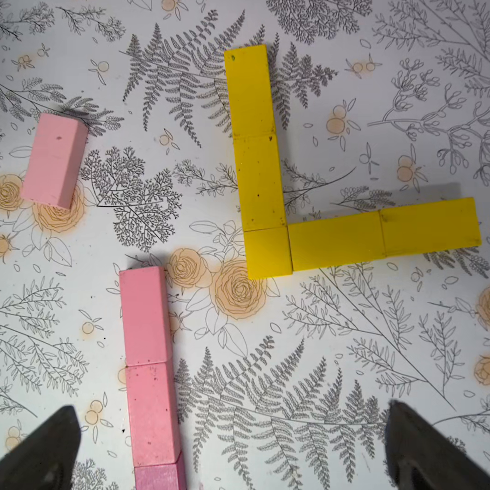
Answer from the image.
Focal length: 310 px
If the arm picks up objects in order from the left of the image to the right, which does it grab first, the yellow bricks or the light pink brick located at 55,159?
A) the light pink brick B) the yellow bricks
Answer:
A
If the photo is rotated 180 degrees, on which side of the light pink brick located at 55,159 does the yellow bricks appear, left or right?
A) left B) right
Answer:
A
